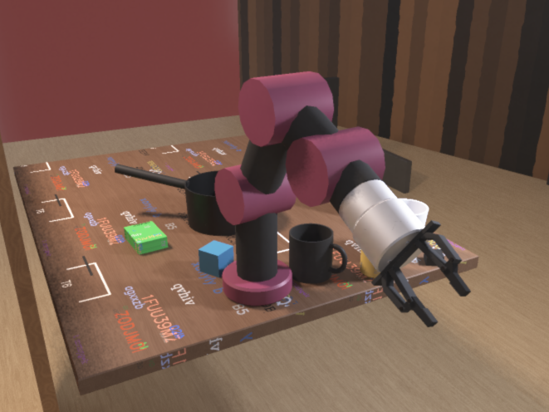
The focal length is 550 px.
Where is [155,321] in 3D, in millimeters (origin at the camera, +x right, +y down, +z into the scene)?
(-198, 192, 933)

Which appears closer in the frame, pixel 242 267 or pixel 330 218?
pixel 242 267

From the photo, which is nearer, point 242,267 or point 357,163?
point 357,163

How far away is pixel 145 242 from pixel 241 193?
351mm

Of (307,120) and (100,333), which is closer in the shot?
(307,120)

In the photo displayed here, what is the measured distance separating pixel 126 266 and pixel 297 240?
0.352 metres

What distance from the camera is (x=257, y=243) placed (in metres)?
0.949

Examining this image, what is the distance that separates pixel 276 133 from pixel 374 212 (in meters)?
0.184

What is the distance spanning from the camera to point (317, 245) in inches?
39.66

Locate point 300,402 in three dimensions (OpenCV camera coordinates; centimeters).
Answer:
(9.5, 72.2, 202.2)

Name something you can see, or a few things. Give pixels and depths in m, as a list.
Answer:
- box (145, 237): 1.162 m
- mug (313, 255): 1.014 m
- cube (215, 257): 1.048 m

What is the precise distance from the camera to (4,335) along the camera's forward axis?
2424 mm

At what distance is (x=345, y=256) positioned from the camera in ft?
3.317

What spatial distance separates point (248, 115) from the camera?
0.813 meters

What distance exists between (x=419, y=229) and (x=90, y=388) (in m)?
0.524

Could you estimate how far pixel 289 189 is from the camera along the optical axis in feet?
3.056

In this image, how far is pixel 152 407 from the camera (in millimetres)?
2013

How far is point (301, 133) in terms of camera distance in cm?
77.2
